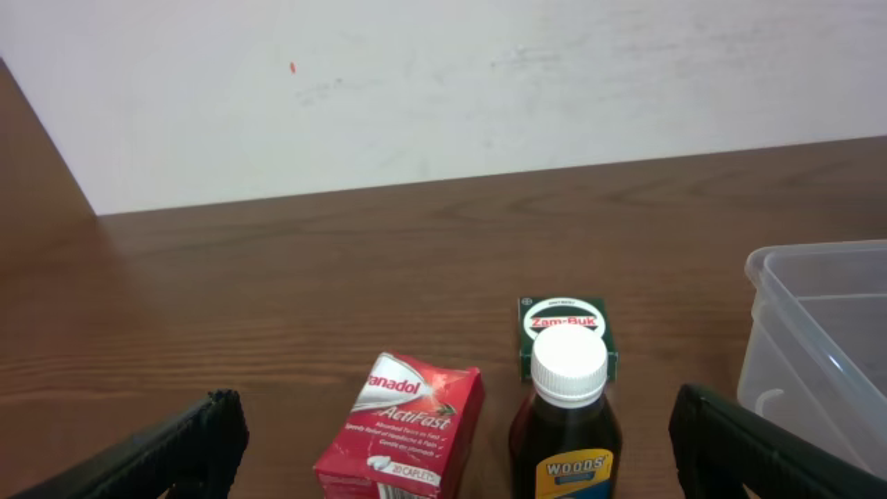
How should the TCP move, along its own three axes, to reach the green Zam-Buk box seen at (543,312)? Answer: 7.1 centimetres to the right, then 11.3 centimetres down, then 20.5 centimetres forward
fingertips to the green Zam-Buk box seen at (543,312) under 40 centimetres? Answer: yes
